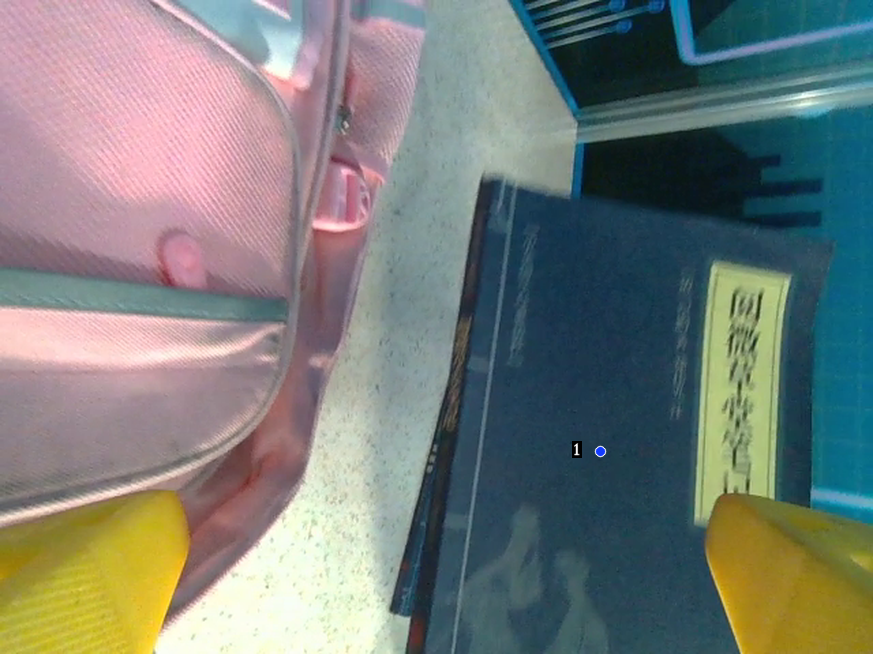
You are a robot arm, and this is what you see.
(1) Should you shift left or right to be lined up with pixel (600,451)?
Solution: right
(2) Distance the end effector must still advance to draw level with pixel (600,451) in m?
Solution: 0.071
